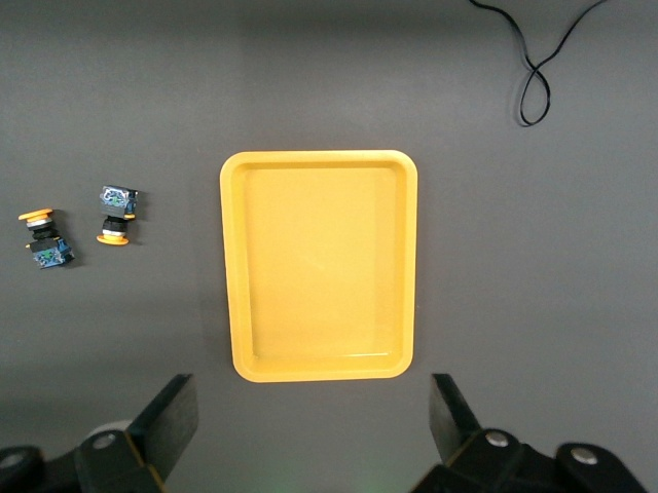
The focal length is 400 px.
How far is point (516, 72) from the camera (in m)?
0.545
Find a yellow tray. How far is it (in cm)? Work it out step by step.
Pixel: (321, 221)
Edge pixels: (318, 151), (318, 379)
Size in the image = 379 − 151 = 228 px
Real size ≈ 33.2 cm
Depth = focal length × real size ÷ size in the image = 400 × 33.2 ÷ 228 = 58.2 cm
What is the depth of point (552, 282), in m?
0.607
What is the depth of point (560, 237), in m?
0.593
